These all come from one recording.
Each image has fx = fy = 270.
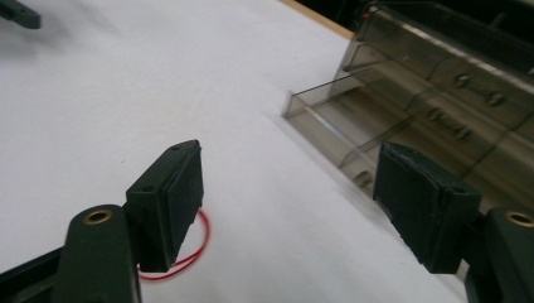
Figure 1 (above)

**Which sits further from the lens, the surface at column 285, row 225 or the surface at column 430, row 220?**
The surface at column 285, row 225.

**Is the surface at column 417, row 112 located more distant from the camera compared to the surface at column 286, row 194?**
Yep.

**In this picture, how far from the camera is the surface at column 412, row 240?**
80 mm.

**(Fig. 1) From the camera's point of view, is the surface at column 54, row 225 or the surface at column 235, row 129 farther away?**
The surface at column 235, row 129.

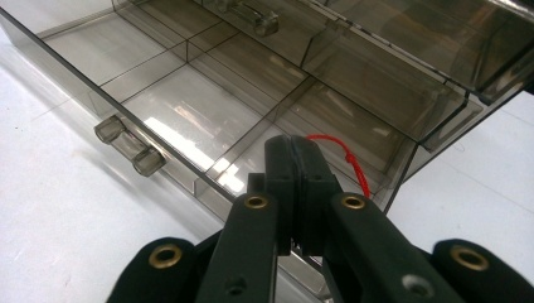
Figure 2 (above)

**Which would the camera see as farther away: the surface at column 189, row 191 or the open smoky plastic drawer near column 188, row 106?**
The open smoky plastic drawer near column 188, row 106.

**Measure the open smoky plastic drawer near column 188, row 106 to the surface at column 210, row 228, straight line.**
77 mm.

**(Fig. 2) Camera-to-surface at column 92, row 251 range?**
112 mm.

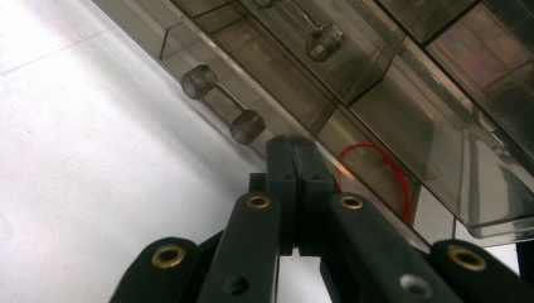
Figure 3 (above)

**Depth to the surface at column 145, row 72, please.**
116 mm.

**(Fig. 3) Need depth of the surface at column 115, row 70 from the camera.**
111 mm.

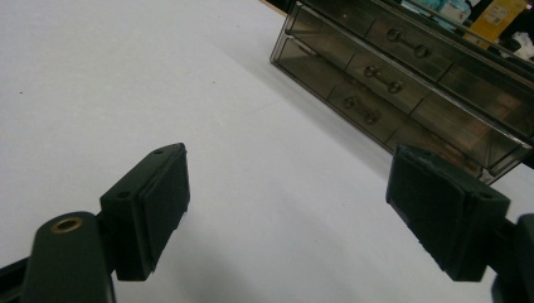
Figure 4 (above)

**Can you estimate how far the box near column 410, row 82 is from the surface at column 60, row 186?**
249 mm.

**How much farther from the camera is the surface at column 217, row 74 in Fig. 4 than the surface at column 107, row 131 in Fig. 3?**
152 mm.

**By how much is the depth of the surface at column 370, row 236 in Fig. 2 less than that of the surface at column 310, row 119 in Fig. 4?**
193 mm.

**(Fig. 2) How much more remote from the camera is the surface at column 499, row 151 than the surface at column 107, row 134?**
82 mm.

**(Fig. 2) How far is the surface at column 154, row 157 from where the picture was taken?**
121 mm.

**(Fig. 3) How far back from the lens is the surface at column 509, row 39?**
74 mm.

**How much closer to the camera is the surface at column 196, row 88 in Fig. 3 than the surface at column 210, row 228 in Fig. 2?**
31 mm.

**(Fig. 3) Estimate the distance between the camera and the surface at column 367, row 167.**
156 mm.

